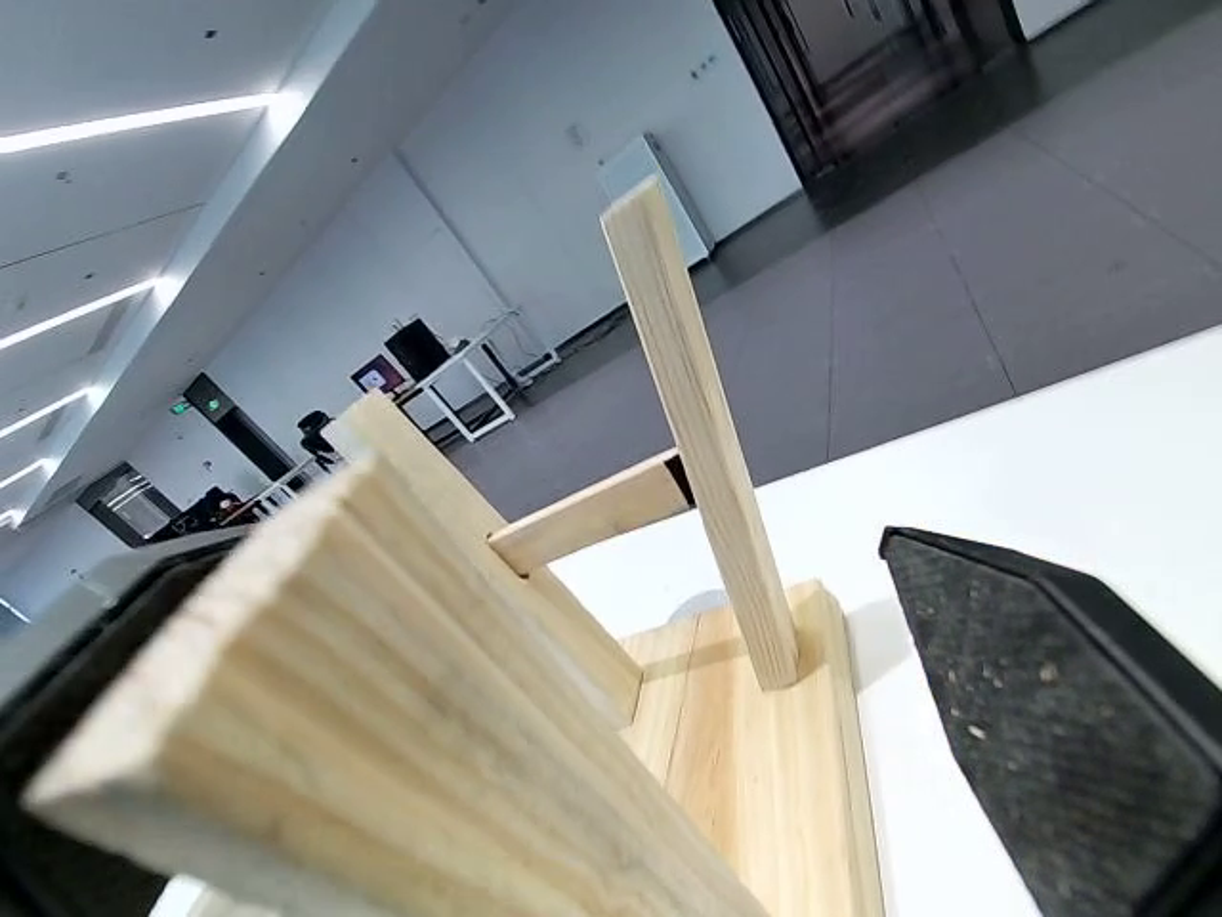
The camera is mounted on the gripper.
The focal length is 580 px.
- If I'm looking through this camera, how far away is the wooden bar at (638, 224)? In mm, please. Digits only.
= 178
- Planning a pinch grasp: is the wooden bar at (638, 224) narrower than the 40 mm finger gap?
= Yes
